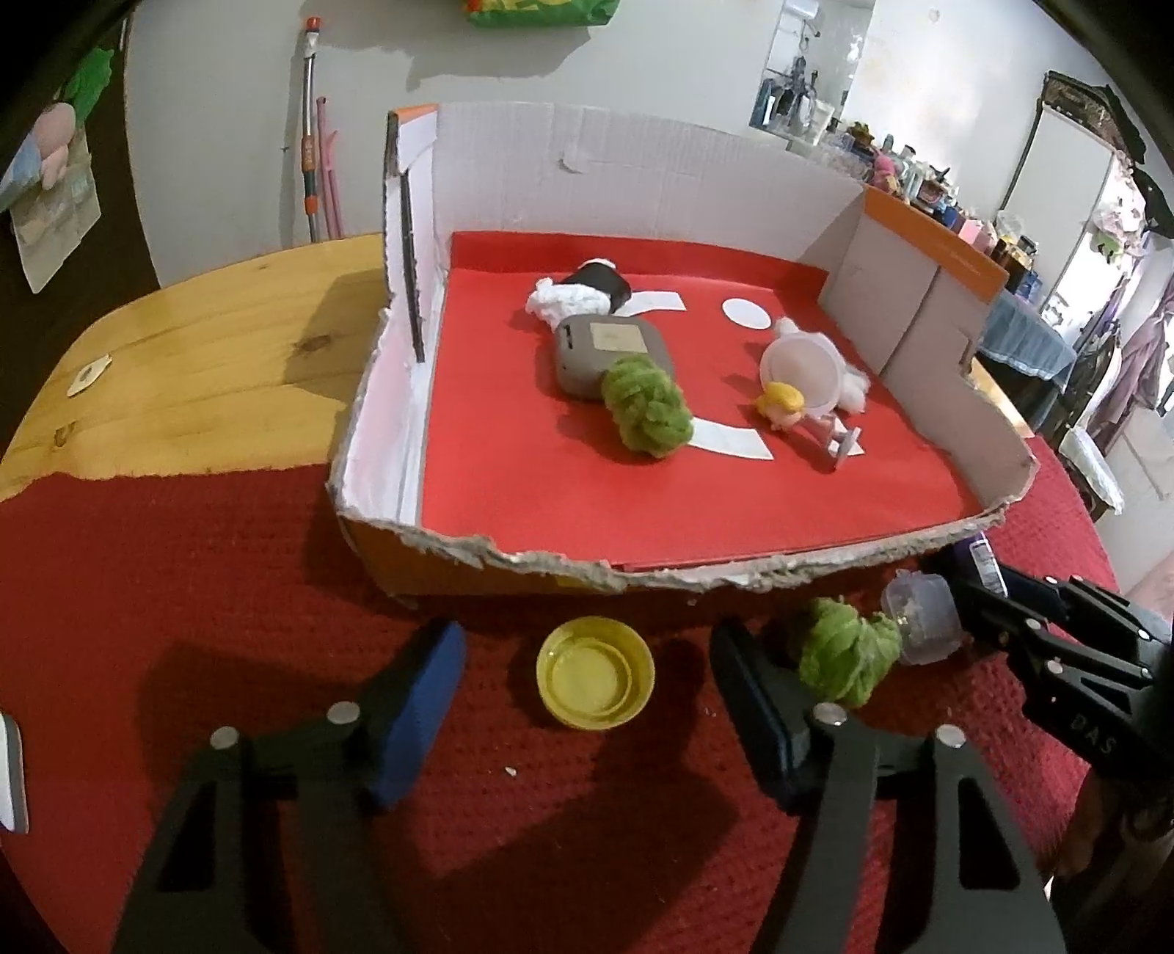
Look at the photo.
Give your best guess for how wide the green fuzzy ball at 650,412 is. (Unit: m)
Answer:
0.025
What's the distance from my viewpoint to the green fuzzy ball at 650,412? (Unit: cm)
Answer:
14.6
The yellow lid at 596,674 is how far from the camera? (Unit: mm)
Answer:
115
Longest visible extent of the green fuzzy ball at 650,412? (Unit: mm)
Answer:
38
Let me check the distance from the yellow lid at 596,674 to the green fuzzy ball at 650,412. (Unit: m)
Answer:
0.085
